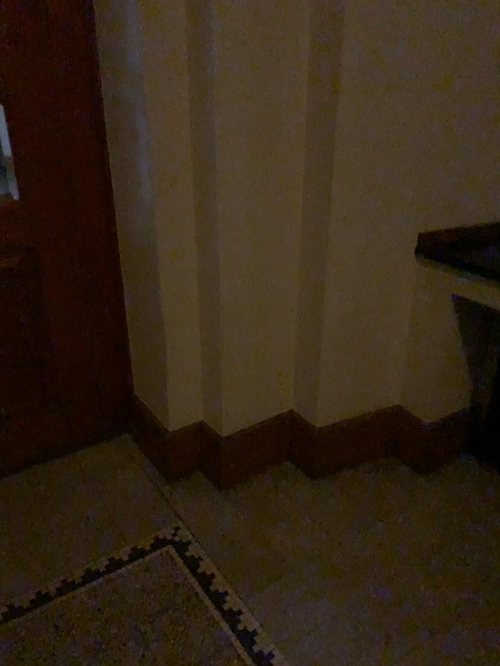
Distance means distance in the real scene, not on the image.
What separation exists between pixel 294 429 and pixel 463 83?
4.64ft

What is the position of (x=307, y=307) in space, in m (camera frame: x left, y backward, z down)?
(-0.22, -2.09, -0.07)

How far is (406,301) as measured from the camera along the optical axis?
2.11 meters

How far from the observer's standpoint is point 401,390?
2232 mm

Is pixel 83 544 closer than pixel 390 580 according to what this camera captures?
No

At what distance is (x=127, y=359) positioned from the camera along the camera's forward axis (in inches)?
90.1

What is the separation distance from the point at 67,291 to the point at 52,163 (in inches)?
18.6

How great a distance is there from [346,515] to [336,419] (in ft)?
1.19

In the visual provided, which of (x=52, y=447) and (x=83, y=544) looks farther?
(x=52, y=447)

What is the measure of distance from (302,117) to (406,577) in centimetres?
154

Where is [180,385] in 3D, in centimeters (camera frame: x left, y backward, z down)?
(27, -212, 23)

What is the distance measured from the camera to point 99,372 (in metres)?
2.31

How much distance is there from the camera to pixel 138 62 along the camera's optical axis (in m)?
1.68

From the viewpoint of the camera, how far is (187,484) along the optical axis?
2211mm

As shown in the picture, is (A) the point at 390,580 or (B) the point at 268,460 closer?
(A) the point at 390,580

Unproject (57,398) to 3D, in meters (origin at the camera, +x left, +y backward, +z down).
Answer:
(0.78, -2.26, 0.30)

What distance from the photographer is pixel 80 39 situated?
1804mm

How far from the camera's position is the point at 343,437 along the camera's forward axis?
2223mm

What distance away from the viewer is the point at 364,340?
211cm

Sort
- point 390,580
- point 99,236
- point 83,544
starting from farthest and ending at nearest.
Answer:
point 99,236, point 83,544, point 390,580

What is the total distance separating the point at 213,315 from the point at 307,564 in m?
0.90

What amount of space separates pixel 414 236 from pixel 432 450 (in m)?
0.88

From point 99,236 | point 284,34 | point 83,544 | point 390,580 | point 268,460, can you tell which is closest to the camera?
point 284,34
